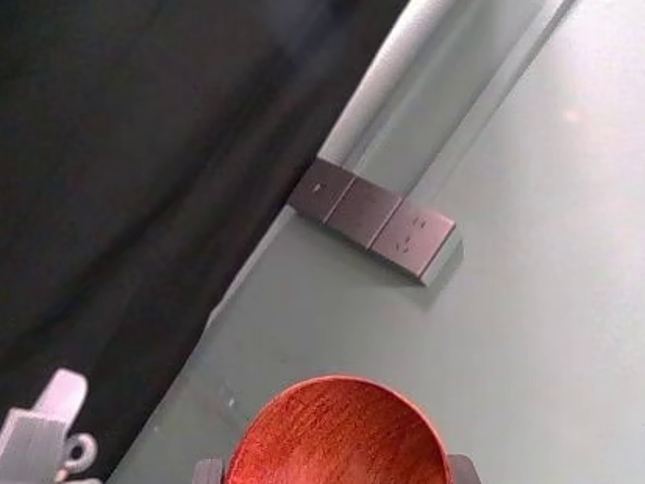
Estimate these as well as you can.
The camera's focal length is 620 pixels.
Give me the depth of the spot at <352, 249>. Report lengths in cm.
About 89.6 centimeters.
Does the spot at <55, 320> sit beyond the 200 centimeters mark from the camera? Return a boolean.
False
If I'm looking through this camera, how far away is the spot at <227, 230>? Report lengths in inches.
About 36.6 inches.
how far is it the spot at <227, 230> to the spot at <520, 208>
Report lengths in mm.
About 419 millimeters.
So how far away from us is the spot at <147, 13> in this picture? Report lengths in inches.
About 31.0 inches.
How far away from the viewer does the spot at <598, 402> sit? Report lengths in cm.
About 67.8 centimeters.
